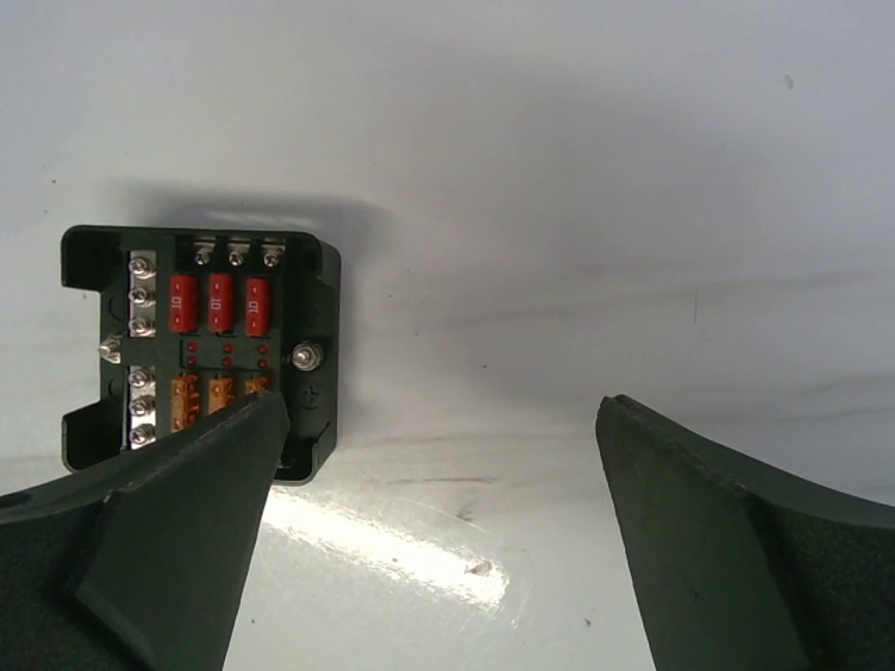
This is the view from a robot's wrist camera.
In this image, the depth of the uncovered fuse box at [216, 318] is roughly 18.0 centimetres.
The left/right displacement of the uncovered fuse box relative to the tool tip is 7.2 centimetres to the left.
